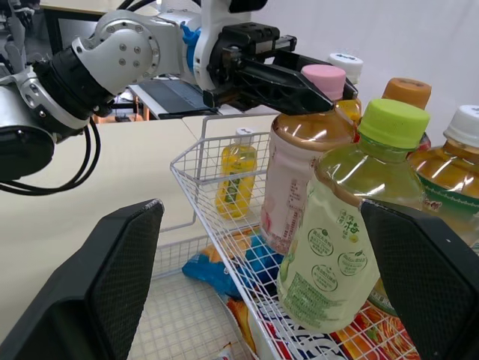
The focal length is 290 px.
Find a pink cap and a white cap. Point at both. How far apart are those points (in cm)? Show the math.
Pink cap: pixel (328, 78), depth ≈ 18.6 cm
White cap: pixel (352, 64), depth ≈ 23.5 cm
Offset in the image plane ≈ 4.5 cm
Depth offset = 23.5 − 18.6 = 4.9 cm
Total distance = √(offset in the image plane² + depth offset²) = √(4.5² + 4.9²) = 6.7 cm
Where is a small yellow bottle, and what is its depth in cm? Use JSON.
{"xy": [238, 155], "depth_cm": 43.8}
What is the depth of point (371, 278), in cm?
16.9
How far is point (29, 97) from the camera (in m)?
0.248
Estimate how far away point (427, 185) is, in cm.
17.9
